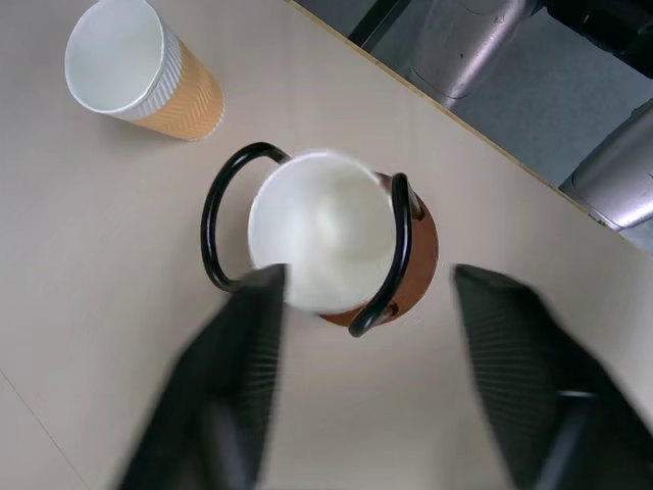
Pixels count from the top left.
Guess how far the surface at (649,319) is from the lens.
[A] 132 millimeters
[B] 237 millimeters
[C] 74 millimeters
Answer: B
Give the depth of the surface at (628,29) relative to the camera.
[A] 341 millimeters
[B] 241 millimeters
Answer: A
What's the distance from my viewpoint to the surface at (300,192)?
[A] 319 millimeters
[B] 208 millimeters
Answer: B
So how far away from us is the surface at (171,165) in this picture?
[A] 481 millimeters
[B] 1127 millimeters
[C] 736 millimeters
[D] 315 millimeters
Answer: D
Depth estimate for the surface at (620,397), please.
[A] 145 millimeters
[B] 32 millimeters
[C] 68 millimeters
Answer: C
